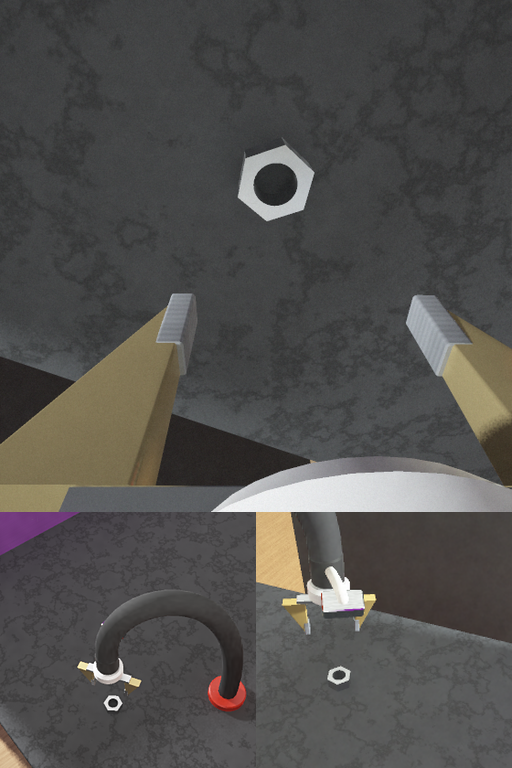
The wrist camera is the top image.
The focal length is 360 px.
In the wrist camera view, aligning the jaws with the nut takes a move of 1 mm left and 1 mm up.
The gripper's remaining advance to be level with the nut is 105 mm.
